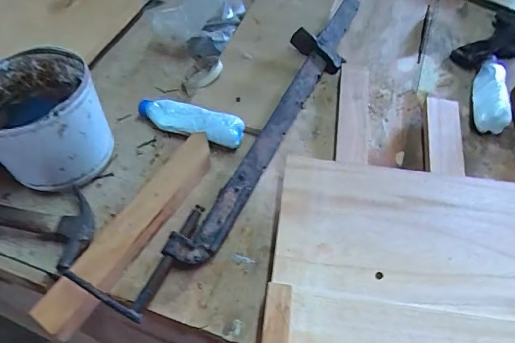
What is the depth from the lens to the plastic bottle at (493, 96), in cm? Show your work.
Opposite edges: (487, 59), (496, 135)
Physical size parallel to the image plane ≈ 14.2 cm
Size in the image = √((496 − 487)² + (135 − 59)²) = 77 px
Focal length ≈ 380 px
Distance = focal length × physical size ÷ size in the image = 380 × 14.2 ÷ 77 = 70.1 cm
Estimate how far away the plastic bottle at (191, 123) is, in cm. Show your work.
Opposite edges: (138, 107), (244, 135)
Physical size parallel to the image plane ≈ 18.9 cm
Size in the image = √((244 − 138)² + (135 − 107)²) = 110 px
Distance = focal length × physical size ÷ size in the image = 380 × 18.9 ÷ 110 = 65.3 cm
